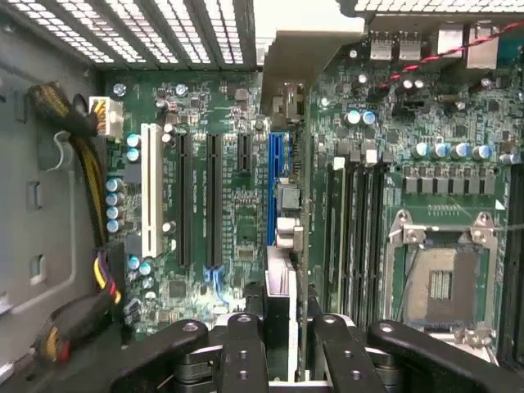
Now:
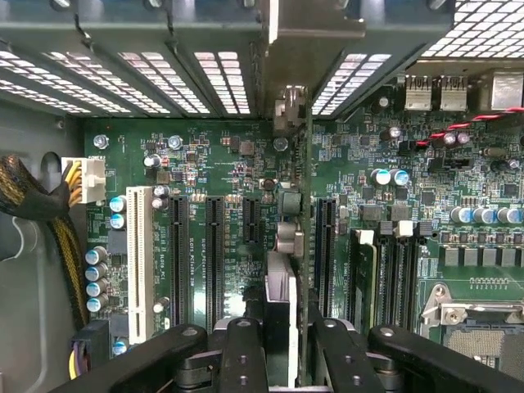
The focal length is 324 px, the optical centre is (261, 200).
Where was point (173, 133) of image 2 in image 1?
[180, 83]
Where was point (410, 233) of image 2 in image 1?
[375, 161]
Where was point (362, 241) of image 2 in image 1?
[335, 167]
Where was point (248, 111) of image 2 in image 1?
[242, 62]
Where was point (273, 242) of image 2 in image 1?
[262, 175]
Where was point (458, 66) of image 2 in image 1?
[409, 21]
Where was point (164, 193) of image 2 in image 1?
[172, 131]
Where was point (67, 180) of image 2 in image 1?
[95, 111]
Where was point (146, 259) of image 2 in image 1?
[157, 186]
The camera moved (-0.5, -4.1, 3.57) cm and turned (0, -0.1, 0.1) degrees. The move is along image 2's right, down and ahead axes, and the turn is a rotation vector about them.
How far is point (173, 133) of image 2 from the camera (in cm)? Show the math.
Match in image 1: (180, 83)
Lens distortion: small
Corrected for the turn = (180, 83) rotated by (0, 0.1, -0.1) degrees = (180, 83)
Disparity in y = 83 - 133 = -50 px
Pixels from centre = 83 - 200 = -117 px
Depth = (focal length * move down - pixels from centre * move ahead) / disparity = (324 * (-4.1) - (-117) * 3.57) / (-50) = (-1328.4 - (-417.69)) / (-50) = -910.71 / (-50) = 18.2 cm
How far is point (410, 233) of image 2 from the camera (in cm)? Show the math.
Match in image 1: (375, 161)
Lens distortion: small
Corrected for the turn = (375, 161) rotated by (0, 0.1, -0.1) degrees = (376, 161)
Disparity in y = 161 - 233 = -72 px
Pixels from centre = 161 - 200 = -39 px
Depth = (focal length * move down - pixels from centre * move ahead) / disparity = (324 * (-4.1) - (-39) * 3.57) / (-72) = (-1328.4 - (-139.23)) / (-72) = -1189.17 / (-72) = 16.5 cm
